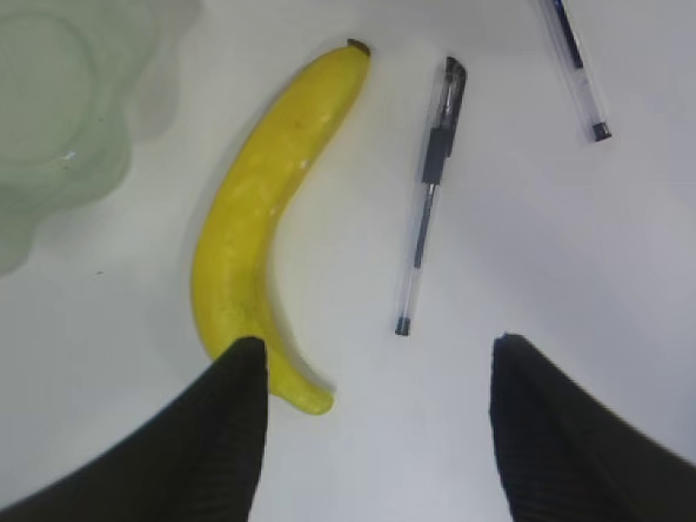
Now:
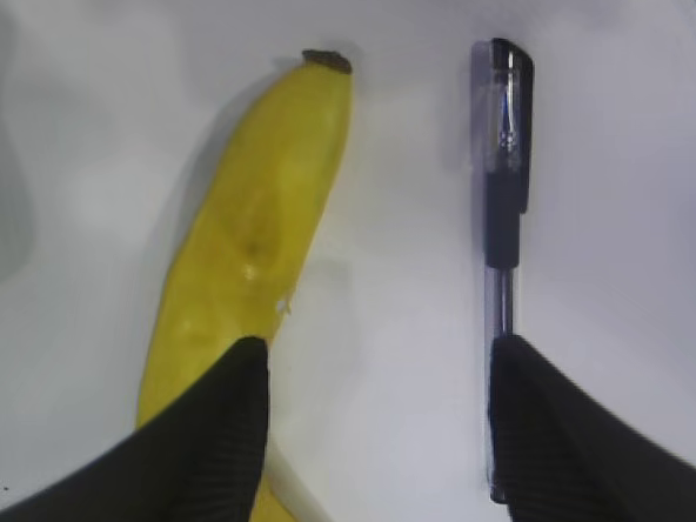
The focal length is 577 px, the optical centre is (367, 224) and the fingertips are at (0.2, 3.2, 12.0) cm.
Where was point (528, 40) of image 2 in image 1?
[467, 62]
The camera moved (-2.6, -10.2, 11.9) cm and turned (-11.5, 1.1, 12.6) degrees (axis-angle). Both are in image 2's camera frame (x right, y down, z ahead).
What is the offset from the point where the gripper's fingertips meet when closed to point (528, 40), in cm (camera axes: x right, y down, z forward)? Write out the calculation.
In image 1: (467, 62)
Lens distortion: small
Without the rotation = (467, 62) rotated by (11.5, -1.1, -12.6) degrees = (410, -90)
Disparity in y = -90 − 40 = -130 px
Pixels from centre = -90 − 224 = -314 px
Depth = (focal length × move down − pixels from centre × move ahead) ÷ disparity = (577 × (-10.2) − (-314) × 11.9) ÷ (-130) = (-5885.4 − (-3736.6)) ÷ (-130) = -2148.8 ÷ (-130) = 16.5 cm
Right of the camera = (x − centre x) × depth ÷ focal length = (528 − 367) × 16.5 ÷ 577 = 4.6 cm
Down from the camera = (y − centre y) × depth ÷ focal length = (40 − 224) × 16.5 ÷ 577 = -5.3 cm
From the fingertips = (right, down, depth) − fingertips = (4.6, -5.3, 16.5) − (0.2, 3.2, 12.0) = (4.4, -8.5, 4.5) cm
Between the fingers? no
